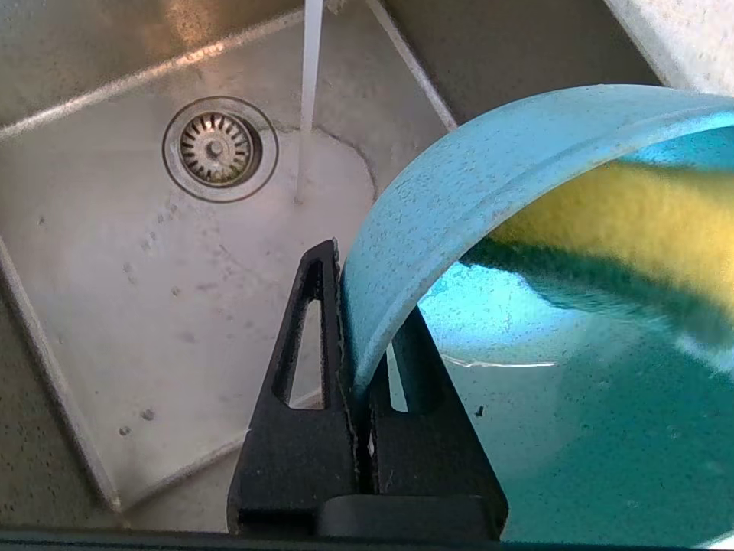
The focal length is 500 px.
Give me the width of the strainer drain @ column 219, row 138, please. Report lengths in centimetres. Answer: 11.7
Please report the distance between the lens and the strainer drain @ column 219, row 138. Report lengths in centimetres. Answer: 51.5
